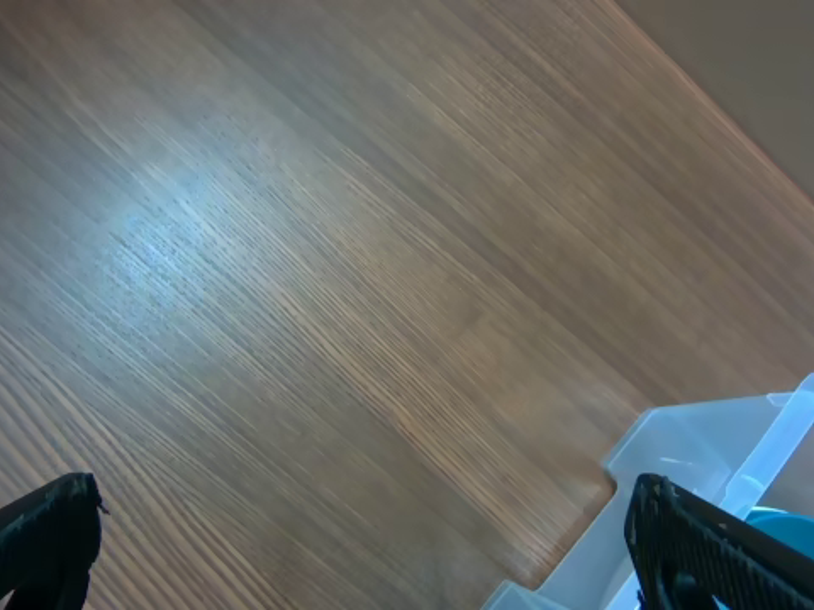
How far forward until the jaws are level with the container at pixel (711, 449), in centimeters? 21.2
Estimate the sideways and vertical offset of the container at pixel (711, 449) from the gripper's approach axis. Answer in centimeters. 22.7 right, 17.2 down
